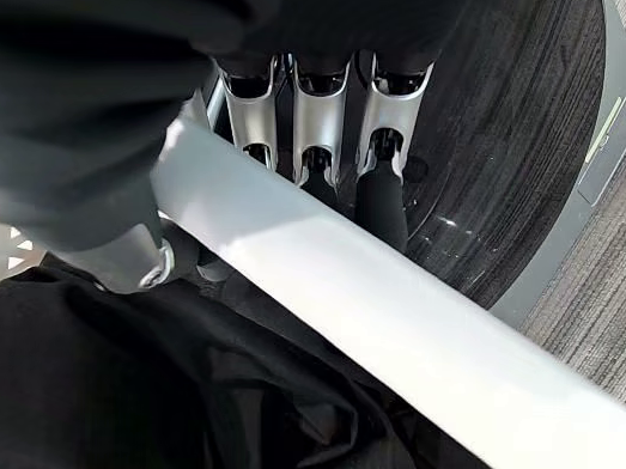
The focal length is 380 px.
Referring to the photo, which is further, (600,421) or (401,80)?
(401,80)

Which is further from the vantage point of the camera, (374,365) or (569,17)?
(569,17)

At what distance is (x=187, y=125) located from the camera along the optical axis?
107 mm

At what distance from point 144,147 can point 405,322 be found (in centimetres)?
7.2

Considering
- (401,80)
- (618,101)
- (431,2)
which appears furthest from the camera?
(618,101)

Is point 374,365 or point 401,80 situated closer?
point 374,365

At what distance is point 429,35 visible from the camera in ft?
0.273

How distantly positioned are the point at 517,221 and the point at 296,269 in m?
0.461

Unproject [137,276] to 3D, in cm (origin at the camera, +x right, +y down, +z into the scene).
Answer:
(-4.5, 1.1, 9.3)

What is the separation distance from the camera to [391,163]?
0.459ft

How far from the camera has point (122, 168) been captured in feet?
0.228

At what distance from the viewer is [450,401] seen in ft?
0.301

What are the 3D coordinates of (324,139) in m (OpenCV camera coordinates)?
(0.004, -0.037, 0.149)

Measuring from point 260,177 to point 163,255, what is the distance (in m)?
0.033

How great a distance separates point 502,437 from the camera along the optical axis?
90mm

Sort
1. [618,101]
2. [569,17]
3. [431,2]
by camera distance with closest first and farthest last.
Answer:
[431,2] < [569,17] < [618,101]

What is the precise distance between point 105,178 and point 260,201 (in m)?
0.041

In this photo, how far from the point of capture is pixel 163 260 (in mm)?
96

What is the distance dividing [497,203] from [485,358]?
1.298 feet

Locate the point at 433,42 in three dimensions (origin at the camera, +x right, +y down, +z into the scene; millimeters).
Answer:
(27, -43, 87)

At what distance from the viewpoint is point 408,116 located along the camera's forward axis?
130 millimetres

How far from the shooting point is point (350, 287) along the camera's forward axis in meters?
0.098

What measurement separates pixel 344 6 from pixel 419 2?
0.050ft
